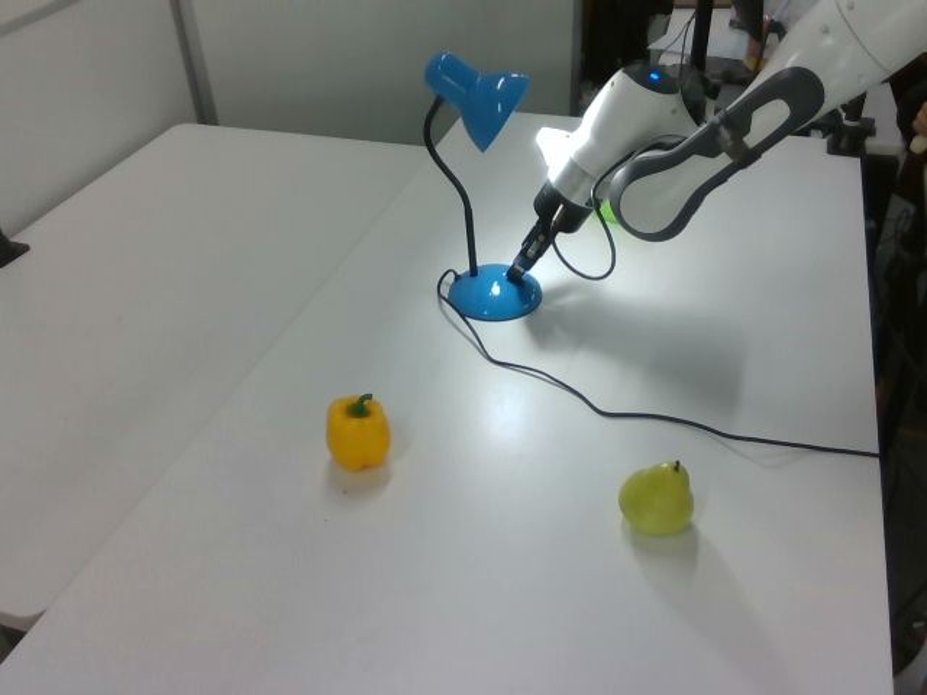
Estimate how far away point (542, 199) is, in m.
1.174
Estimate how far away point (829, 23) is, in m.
0.900
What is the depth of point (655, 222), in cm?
100.9
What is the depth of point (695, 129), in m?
1.073
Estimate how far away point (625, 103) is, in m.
1.042
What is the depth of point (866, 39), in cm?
88.5
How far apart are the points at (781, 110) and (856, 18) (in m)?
0.110
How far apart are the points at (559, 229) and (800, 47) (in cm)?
37.7
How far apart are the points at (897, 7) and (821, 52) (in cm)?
7.6
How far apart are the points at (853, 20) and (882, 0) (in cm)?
3.0
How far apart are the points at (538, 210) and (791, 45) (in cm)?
37.9
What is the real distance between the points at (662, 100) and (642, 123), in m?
0.035
